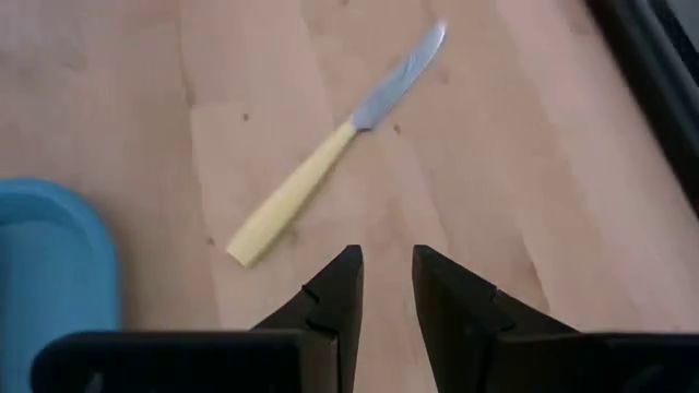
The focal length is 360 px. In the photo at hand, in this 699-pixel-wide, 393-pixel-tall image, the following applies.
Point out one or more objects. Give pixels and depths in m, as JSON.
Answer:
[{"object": "yellow-handled knife", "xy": [327, 153], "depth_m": 0.226}]

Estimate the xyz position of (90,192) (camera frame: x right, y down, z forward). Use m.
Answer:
(-0.166, -0.004, 0.222)

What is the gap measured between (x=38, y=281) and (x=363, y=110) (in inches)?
8.75

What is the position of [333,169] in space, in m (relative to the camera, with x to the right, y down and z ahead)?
(-0.011, -0.018, 0.228)

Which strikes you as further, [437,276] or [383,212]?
[383,212]

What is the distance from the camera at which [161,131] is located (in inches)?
9.21

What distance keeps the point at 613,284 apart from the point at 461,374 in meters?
0.196

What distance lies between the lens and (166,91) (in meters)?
0.242

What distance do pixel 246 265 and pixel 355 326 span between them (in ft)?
0.457

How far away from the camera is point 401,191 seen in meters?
0.225

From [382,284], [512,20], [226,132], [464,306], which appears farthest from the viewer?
[512,20]

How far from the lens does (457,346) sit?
0.071 metres

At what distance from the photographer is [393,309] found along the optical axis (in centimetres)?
20.6

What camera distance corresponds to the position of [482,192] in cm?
22.5

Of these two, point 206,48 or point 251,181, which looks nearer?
point 251,181

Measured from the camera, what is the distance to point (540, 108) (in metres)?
0.241

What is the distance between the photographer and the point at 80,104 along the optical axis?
0.782 feet

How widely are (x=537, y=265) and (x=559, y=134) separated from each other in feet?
0.299
